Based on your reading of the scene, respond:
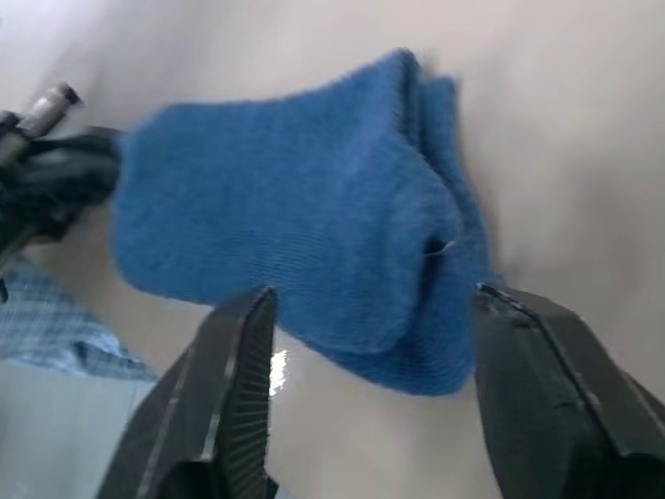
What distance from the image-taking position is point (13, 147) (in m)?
0.246

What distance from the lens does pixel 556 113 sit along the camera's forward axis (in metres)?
0.135

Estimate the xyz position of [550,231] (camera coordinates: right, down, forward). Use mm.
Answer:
(55, -5, 128)

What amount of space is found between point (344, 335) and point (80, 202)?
0.191 metres

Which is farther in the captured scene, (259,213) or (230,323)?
(259,213)

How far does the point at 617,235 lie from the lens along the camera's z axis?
0.119m

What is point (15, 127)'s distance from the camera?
0.251 m

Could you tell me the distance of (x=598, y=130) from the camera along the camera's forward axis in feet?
0.420

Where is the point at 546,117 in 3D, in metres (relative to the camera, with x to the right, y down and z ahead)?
(0.058, -0.036, 0.136)

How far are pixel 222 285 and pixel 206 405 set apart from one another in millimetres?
122

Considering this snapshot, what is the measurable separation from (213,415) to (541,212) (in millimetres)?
101

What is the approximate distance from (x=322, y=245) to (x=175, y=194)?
7.8cm

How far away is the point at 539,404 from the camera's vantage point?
0.221 ft

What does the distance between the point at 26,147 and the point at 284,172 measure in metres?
0.158

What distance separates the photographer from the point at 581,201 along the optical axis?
12.6cm

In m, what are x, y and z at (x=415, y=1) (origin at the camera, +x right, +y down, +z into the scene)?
(0.029, -0.087, 0.176)

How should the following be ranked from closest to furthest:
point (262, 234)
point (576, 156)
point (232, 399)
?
point (232, 399) → point (576, 156) → point (262, 234)

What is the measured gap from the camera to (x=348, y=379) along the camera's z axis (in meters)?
0.147

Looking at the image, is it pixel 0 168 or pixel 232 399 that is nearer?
pixel 232 399

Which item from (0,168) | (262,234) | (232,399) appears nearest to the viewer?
(232,399)

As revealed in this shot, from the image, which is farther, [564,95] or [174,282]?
[174,282]

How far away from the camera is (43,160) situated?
0.247 meters

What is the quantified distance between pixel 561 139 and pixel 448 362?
6.6cm
